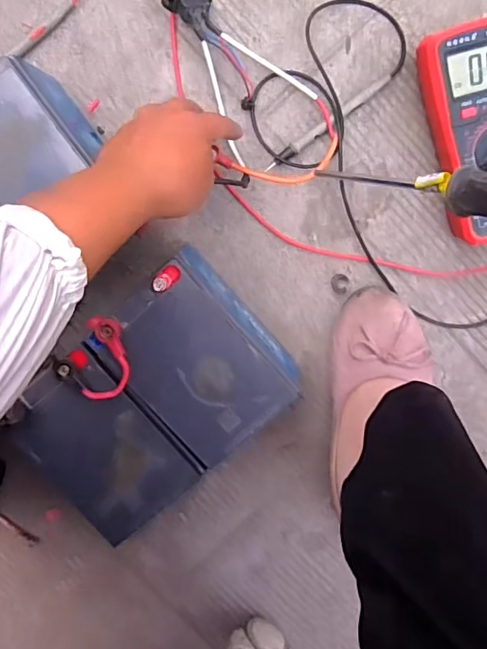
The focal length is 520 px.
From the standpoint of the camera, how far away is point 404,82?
1.479 ft

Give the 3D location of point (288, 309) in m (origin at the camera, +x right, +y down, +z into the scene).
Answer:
(0.045, -0.017, 0.510)

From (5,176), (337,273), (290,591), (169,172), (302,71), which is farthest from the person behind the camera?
(290,591)

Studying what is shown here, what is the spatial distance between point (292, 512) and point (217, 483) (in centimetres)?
8.2

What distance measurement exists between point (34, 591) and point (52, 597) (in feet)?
0.066

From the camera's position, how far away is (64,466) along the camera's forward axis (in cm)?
44.7

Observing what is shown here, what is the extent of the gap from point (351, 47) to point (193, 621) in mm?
601

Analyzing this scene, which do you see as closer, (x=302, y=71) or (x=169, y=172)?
(x=169, y=172)

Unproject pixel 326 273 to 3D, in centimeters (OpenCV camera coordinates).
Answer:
(8.1, -5.0, 49.8)

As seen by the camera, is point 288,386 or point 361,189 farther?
point 361,189

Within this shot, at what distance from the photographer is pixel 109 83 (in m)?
0.455

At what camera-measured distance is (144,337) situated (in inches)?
16.40

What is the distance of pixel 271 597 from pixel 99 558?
0.182 m

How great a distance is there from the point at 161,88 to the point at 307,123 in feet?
0.458

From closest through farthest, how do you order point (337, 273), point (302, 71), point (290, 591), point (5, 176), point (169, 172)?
point (169, 172), point (5, 176), point (302, 71), point (337, 273), point (290, 591)

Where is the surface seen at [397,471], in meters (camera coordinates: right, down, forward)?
(0.110, 0.102, 0.383)

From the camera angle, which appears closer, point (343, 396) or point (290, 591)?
point (343, 396)

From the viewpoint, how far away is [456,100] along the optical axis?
16.07 inches

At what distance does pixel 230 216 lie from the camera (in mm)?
491

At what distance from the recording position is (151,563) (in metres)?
0.576

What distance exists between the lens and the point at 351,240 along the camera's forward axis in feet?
1.605

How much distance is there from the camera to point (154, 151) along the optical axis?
1.052 feet

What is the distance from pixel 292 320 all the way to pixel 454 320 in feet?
0.522
